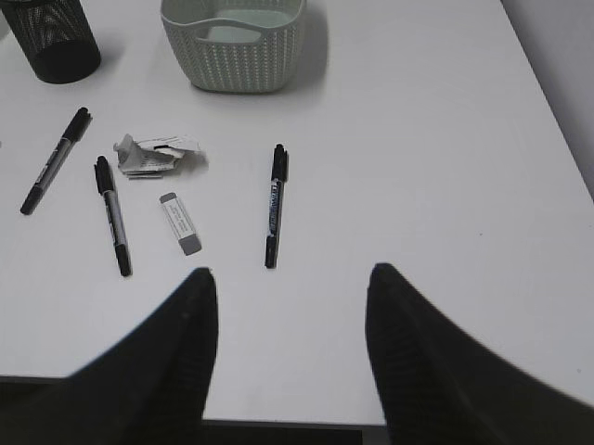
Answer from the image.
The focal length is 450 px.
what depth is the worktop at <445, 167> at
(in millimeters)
447 millimeters.
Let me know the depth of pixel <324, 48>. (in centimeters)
57 centimeters, roughly.
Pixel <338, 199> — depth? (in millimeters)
The depth is 423 millimeters.
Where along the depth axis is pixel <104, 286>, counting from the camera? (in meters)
Roughly 0.37 meters from the viewpoint.
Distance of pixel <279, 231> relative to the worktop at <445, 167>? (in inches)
About 7 inches, straight-line.
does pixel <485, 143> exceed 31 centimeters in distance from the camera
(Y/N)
Y
